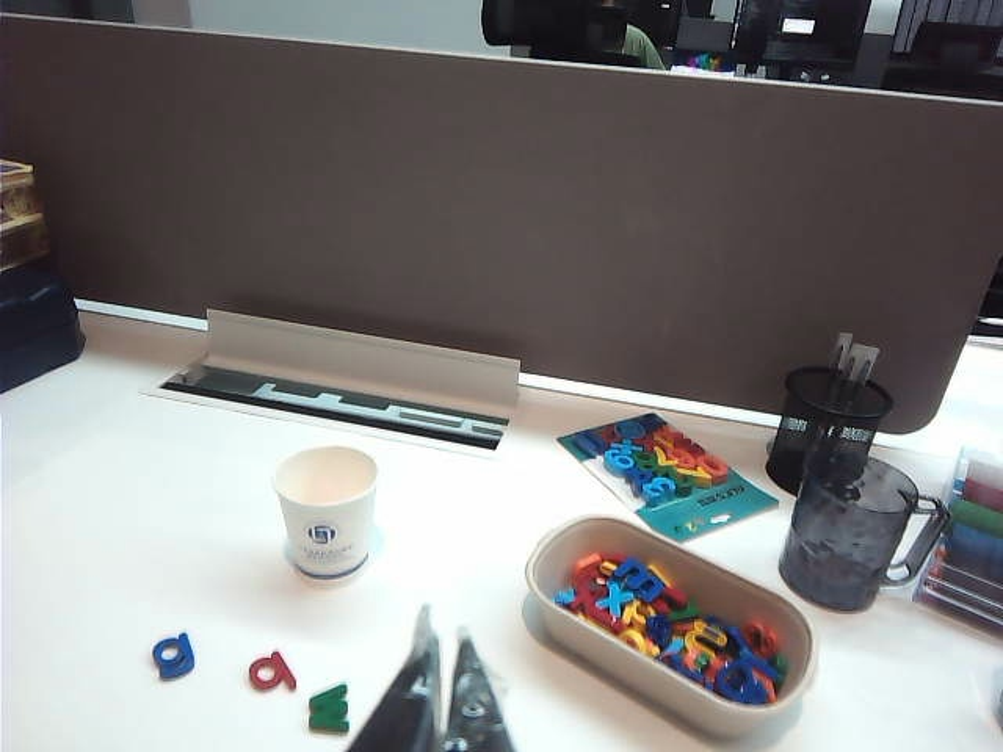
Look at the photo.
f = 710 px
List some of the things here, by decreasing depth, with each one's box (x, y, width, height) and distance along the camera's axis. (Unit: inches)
1. dark blue box: [0, 265, 85, 128]; 29.5 in
2. black mesh pen holder: [766, 367, 127, 128]; 24.3 in
3. white paper cup: [273, 446, 105, 134]; 21.5 in
4. clear plastic box: [914, 446, 89, 188]; 20.7 in
5. gray plastic mug: [779, 451, 171, 160]; 19.5 in

